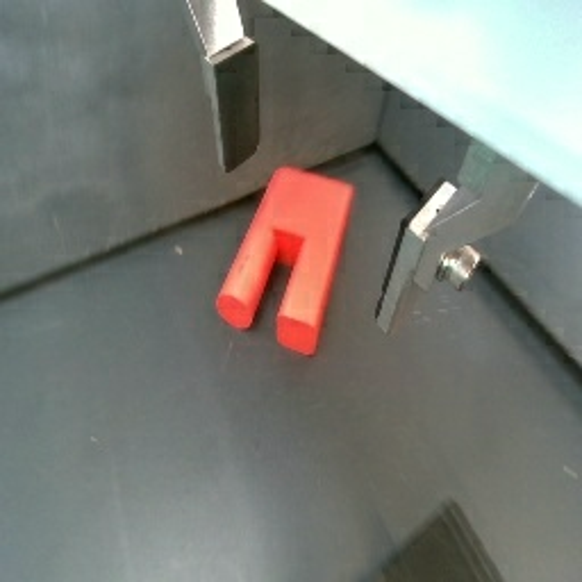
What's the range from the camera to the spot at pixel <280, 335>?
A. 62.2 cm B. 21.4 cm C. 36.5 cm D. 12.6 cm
B
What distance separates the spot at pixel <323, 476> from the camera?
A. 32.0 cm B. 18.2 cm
B
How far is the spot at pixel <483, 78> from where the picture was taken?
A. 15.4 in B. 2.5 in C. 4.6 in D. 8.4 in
B
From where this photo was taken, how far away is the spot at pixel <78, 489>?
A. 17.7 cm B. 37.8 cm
A
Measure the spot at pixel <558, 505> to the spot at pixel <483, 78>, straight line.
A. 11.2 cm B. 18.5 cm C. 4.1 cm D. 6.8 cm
B
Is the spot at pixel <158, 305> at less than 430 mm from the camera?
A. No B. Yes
B
